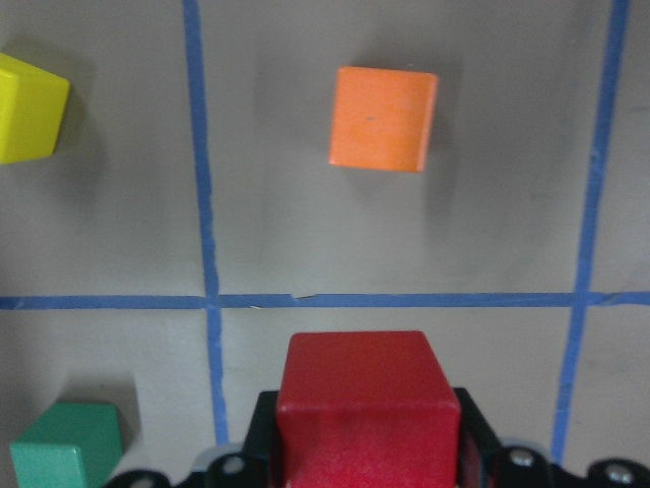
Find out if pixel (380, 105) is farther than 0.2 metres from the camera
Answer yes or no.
yes
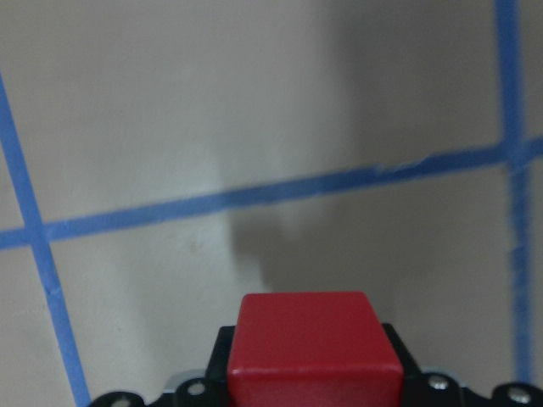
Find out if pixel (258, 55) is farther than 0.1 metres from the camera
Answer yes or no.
yes
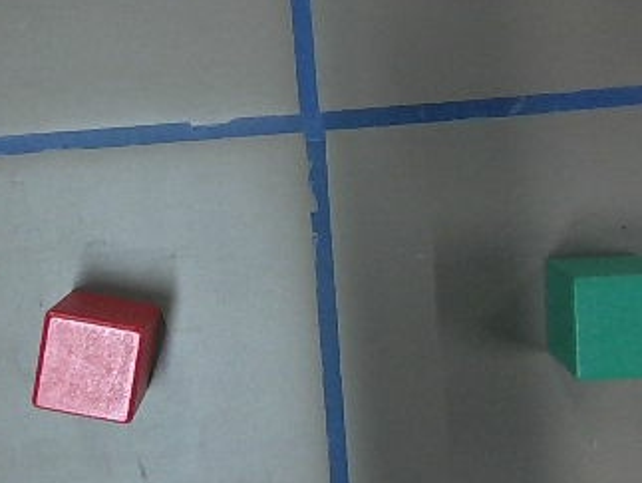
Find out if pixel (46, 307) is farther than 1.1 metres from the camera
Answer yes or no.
no
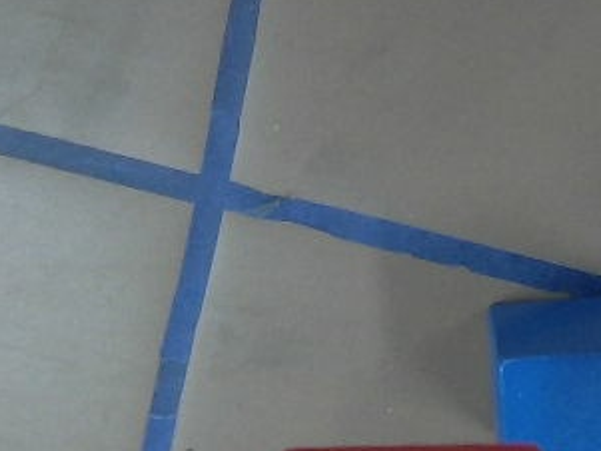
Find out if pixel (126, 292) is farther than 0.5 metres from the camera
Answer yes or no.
no
